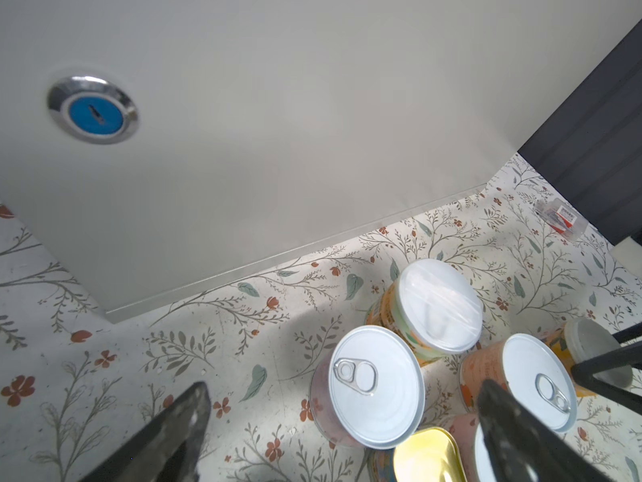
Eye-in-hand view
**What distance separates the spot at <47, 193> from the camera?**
Maybe 12.8 centimeters.

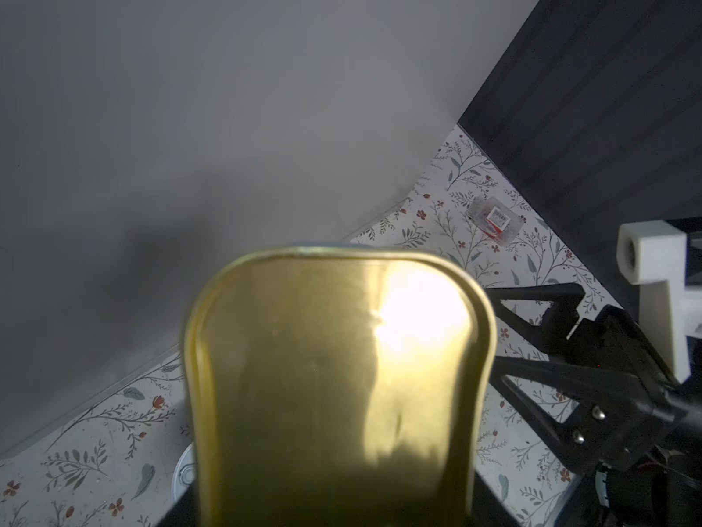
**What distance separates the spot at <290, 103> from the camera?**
Maybe 15.2 centimeters.

